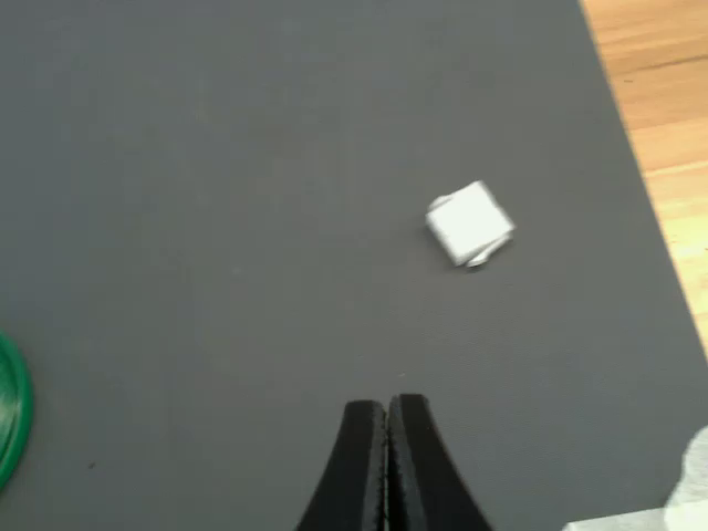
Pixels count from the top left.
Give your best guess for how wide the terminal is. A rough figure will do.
0.03 meters

